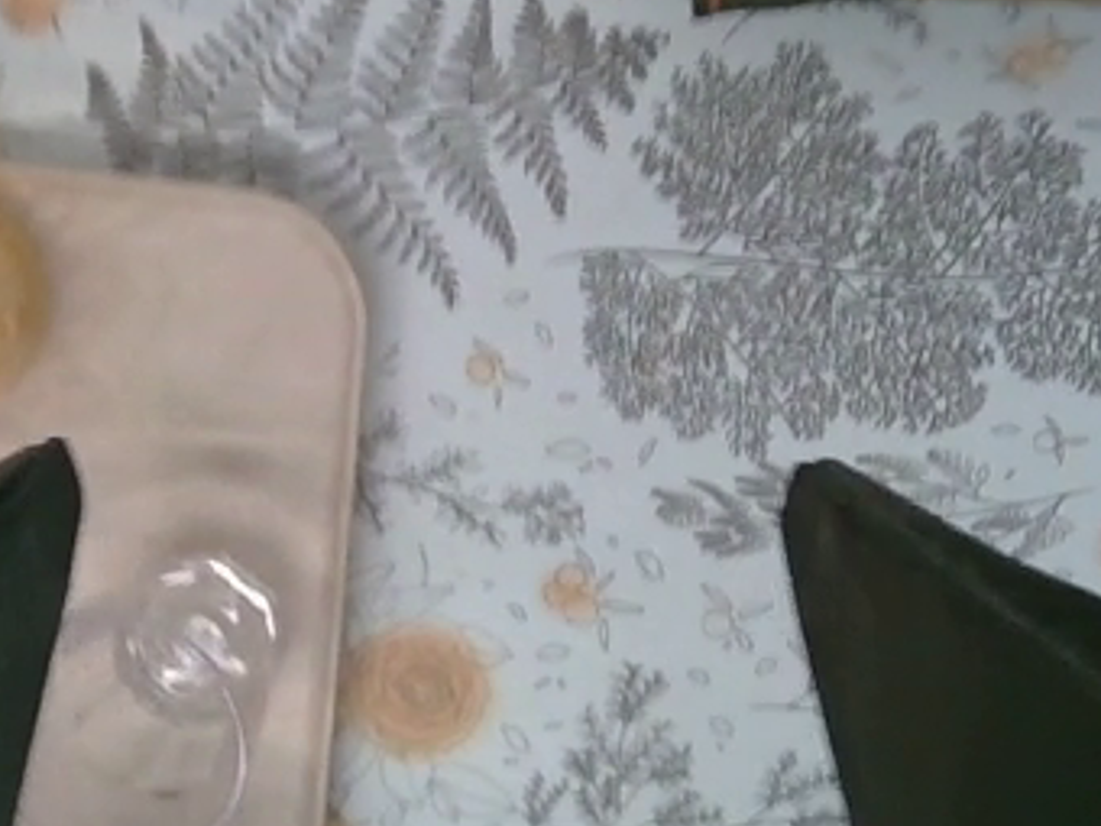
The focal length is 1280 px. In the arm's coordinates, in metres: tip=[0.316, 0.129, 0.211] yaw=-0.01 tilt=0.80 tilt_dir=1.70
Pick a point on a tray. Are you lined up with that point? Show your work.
Tray: at (195, 374)
Where the gripper would land if lowered straight down: (548, 334)
Offset right in the image ≈ -0.096 m
Offset up in the image ≈ -0.012 m
Image right, in the arm's axes = (cos(yaw), sin(yaw)) = (cos(-0.01), sin(-0.01)) = (1.000, -0.010)
Image up, in the arm's axes = (-sin(yaw), cos(yaw)) = (0.010, 1.000)
Move = offset right · image right + offset up · image up = -0.096 · (1.000, -0.010) + (-0.012) · (0.010, 1.000) = (-0.096, -0.011) m
Target = tip + move = (0.316, 0.129) + (-0.096, -0.011) = (0.220, 0.118) m
Length of the move = √((-0.096)² + (-0.011)²) = 0.097 m
Lined up (within 0.02 m)? 0.097 ≥ 0.02, so no
